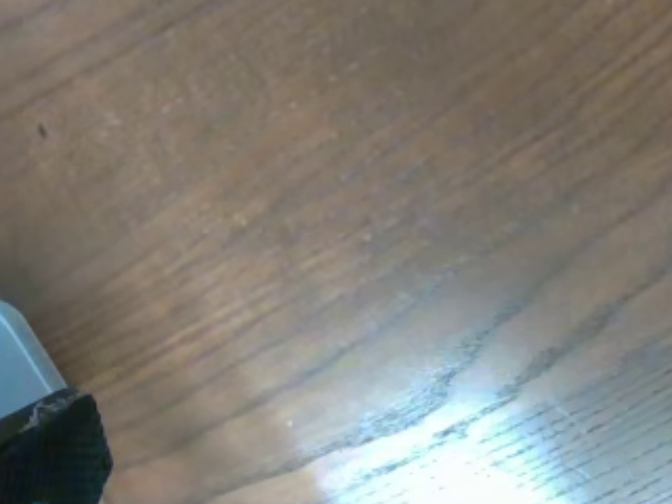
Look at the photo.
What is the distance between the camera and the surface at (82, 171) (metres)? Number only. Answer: 0.282
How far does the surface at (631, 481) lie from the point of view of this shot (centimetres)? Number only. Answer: 25.3
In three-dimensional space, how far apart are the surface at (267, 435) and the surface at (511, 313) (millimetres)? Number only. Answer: 110
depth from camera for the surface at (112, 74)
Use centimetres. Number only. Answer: 27.1
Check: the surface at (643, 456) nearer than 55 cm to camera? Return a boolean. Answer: true
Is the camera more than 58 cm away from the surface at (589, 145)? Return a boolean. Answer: false
